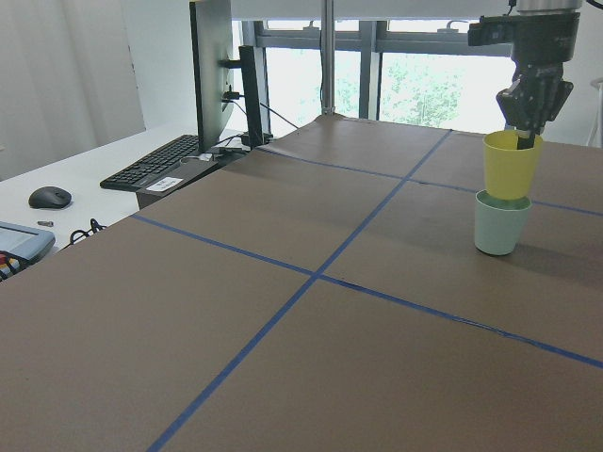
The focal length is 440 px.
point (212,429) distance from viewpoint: 419 mm
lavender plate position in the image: Not in view
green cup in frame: Y
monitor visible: Y
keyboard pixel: (154,162)
